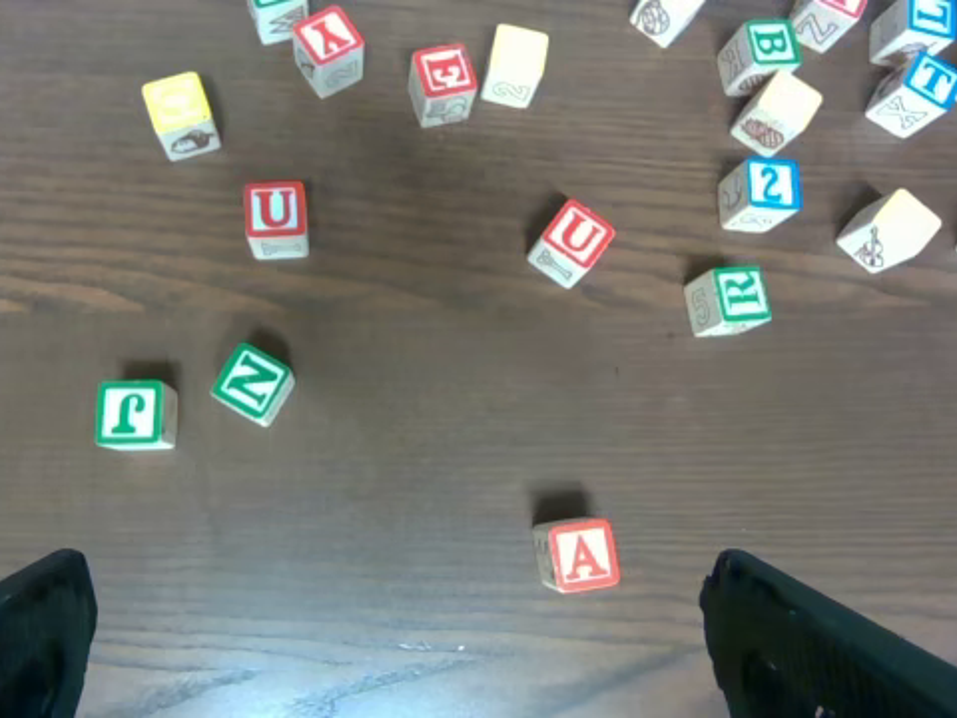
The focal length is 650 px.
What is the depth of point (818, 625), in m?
0.069
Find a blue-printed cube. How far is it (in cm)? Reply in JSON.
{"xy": [758, 190], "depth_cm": 35.1}
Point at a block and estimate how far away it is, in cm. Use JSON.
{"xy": [577, 238], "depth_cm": 33.8}
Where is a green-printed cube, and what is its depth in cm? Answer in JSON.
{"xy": [254, 387], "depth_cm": 31.0}
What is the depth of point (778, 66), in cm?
36.9
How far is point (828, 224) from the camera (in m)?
0.384
